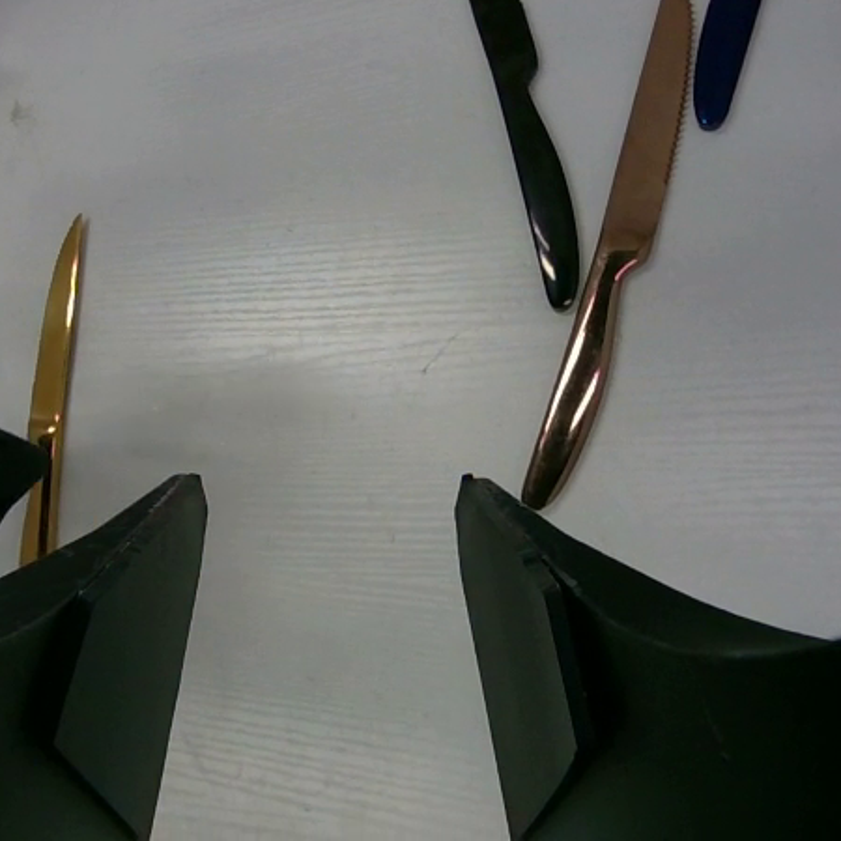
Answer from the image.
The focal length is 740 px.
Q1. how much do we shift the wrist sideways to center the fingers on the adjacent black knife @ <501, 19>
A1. right 7.1cm

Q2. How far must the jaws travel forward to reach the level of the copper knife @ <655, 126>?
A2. about 17.4cm

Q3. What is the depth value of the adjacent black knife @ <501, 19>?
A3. about 30.2cm

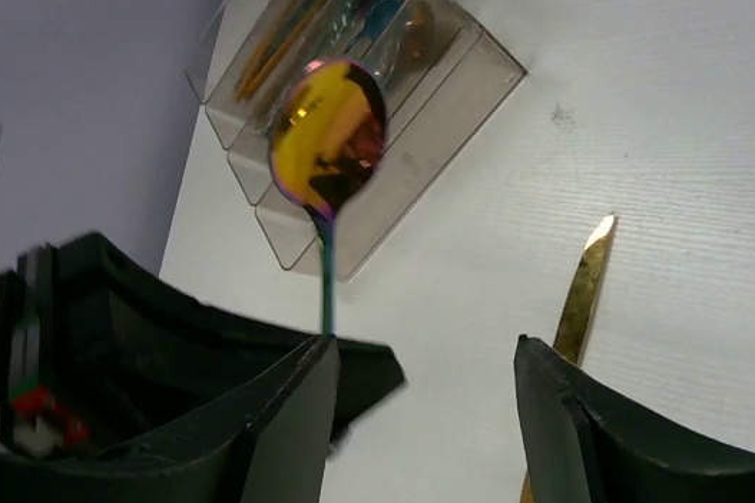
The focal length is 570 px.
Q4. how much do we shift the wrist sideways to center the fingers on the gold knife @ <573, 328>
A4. right 9.0cm

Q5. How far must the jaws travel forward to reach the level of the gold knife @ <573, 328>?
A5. about 11.6cm

